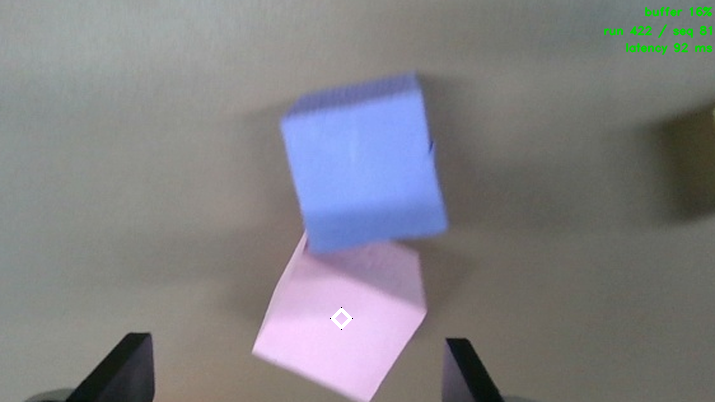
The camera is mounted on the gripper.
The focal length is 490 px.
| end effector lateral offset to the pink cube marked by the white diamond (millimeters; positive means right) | +16 |
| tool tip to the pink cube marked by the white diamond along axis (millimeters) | 63 |
